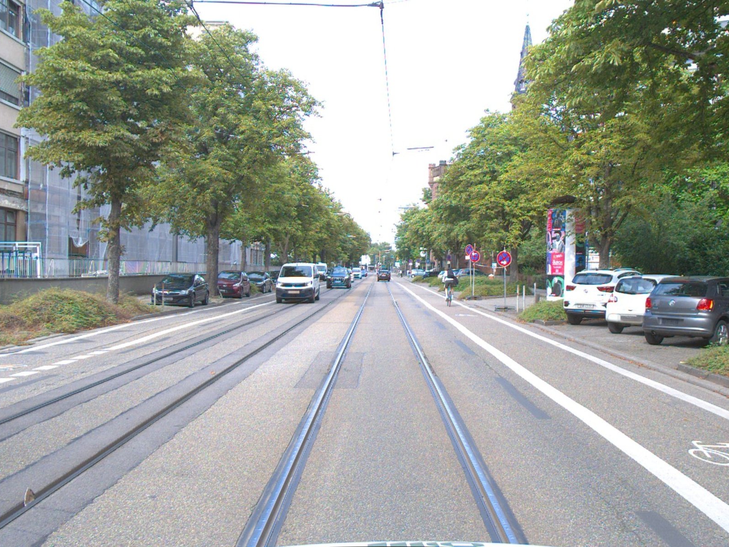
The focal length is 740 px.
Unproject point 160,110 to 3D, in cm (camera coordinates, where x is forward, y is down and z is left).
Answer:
(2433, -511, 668)

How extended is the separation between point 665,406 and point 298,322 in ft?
46.6

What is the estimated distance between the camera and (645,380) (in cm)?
1077

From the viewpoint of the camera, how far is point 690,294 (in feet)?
49.4

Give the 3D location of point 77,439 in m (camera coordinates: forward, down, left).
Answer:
(6.71, 1.42, 2.58)

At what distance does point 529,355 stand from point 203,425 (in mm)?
7898

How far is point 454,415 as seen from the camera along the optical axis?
25.8 ft

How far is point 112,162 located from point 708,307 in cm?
2048

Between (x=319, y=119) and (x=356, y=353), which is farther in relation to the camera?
(x=319, y=119)

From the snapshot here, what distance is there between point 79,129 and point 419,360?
14631mm

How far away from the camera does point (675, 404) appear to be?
346 inches

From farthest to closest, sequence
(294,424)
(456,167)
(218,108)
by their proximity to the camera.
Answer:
1. (456,167)
2. (218,108)
3. (294,424)

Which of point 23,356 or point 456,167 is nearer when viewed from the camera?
point 23,356

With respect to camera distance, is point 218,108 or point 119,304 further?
point 218,108

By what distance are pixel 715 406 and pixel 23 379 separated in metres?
9.23

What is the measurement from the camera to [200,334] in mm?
17413

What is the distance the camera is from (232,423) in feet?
24.0

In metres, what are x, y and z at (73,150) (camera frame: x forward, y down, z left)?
(22.21, -3.50, 8.69)

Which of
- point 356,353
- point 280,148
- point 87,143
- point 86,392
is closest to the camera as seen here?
point 86,392

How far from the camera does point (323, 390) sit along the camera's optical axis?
9.36 m

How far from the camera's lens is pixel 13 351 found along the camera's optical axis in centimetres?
1498

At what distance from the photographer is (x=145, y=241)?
6339cm

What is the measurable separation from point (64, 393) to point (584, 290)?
52.0 ft
